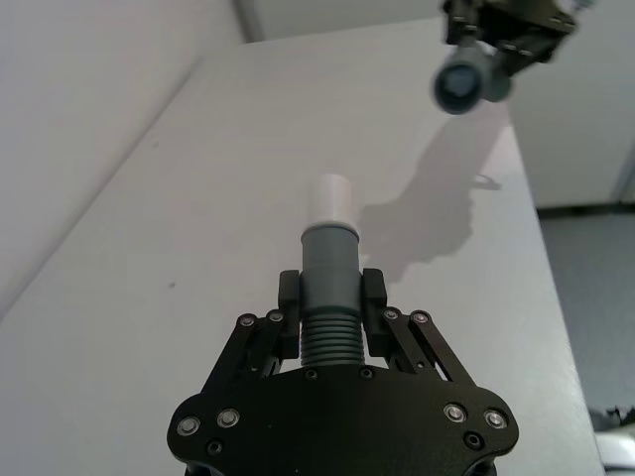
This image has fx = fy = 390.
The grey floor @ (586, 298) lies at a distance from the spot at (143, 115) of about 115.5 cm.
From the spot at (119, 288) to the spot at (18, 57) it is 25.1 cm.
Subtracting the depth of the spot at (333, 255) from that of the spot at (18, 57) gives 21.7 cm.
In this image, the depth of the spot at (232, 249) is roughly 38.4 cm.
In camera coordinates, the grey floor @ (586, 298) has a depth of 105.1 cm.
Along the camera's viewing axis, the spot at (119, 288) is 35.0 cm out.
